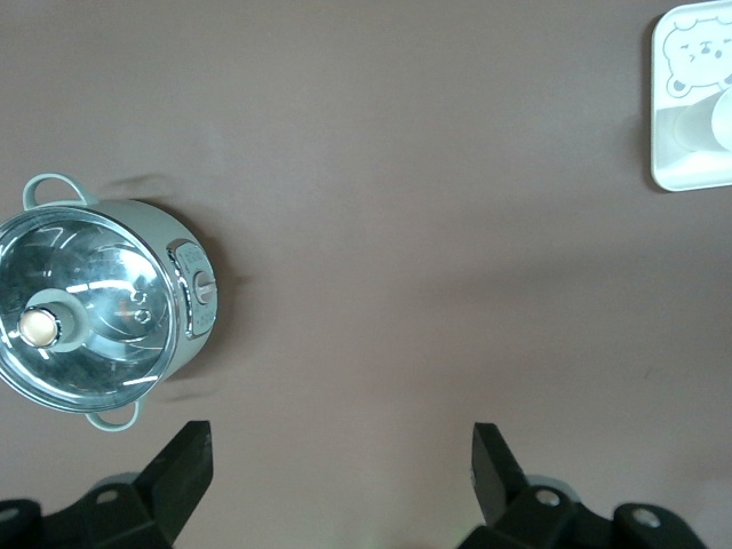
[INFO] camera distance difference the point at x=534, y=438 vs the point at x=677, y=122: 9 centimeters.
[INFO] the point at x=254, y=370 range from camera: 65 centimeters.
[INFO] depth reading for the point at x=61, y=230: 52 centimeters.
